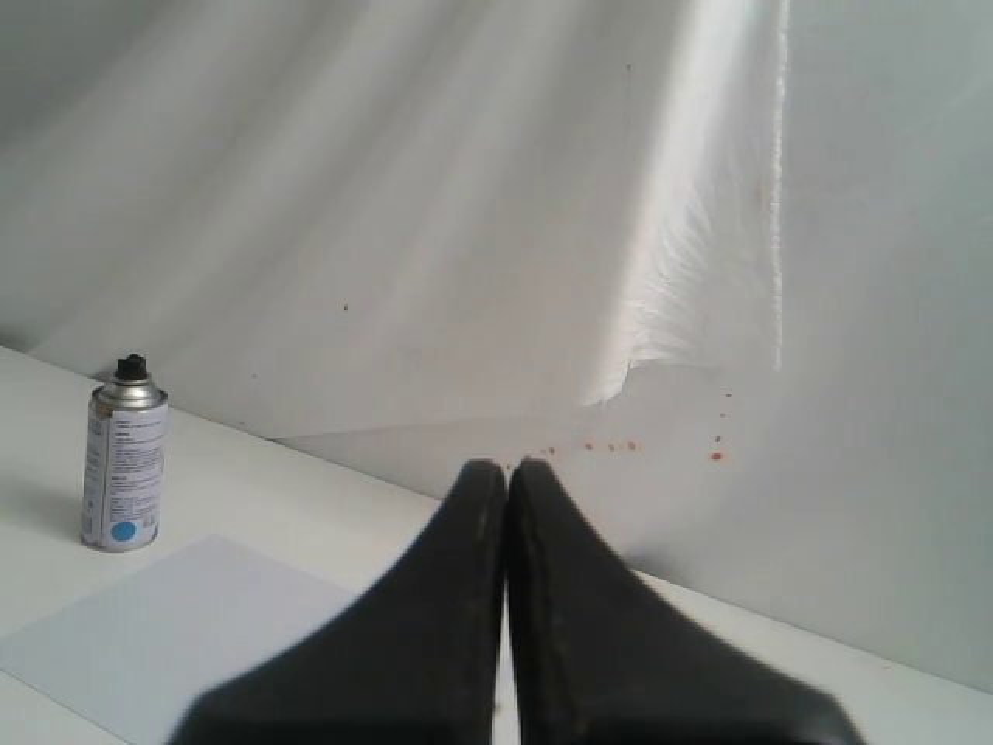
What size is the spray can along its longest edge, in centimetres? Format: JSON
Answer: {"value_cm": 16.9}
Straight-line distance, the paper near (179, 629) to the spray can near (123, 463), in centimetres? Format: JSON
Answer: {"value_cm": 14.8}
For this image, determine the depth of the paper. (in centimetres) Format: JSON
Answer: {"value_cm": 57.4}
